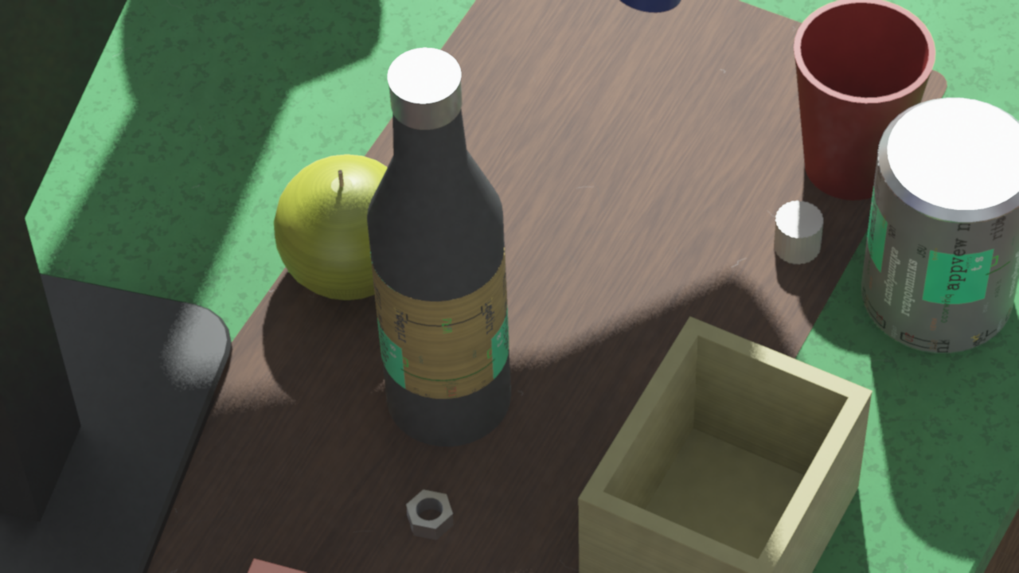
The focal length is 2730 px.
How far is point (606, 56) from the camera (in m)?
1.438
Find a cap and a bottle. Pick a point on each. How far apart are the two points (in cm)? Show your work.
Cap: pixel (798, 232), depth: about 133.7 cm
Bottle: pixel (439, 264), depth: about 118.1 cm
Offset across the image: about 17.2 cm
Depth offset = 133.7 - 118.1 = 15.6 cm
Distance = sqrt(offset across the image^2 + depth offset^2) = sqrt(17.2^2 + 15.6^2) = 23.2 cm
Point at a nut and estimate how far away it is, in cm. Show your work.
Pixel: (427, 504)
Opposite edges: (422, 490), (437, 539)
Span in pixels = sqrt((437 - 422)^2 + (539 - 490)^2) = 51 px
Actual span: about 2.4 cm
Distance from the camera = focal length * actual span / span in pixels = 2730 * 2.4 / 51 = 128.5 cm
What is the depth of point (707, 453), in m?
1.283
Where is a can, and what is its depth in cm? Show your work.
Pixel: (944, 226)
Opposite edges: (930, 351), (963, 99)
Span in pixels = sqrt((963 - 930)^2 + (351 - 99)^2) = 254 px
Actual span: about 12.5 cm
Distance from the camera = focal length * actual span / span in pixels = 2730 * 12.5 / 254 = 134.4 cm
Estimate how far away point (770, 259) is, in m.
1.354
